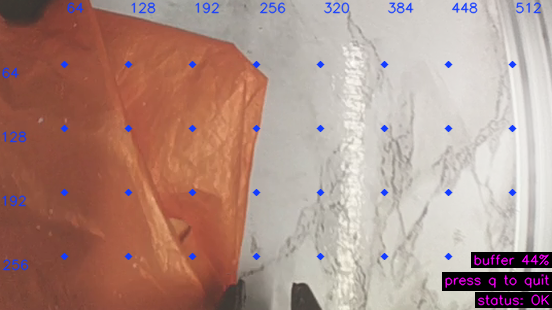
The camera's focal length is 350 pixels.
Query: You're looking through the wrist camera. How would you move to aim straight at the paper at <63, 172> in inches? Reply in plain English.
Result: 2.4 inches to the left and 1.4 inches up in the tool frame.
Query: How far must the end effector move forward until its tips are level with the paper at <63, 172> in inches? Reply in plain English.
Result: Around 0.5 inches forward.
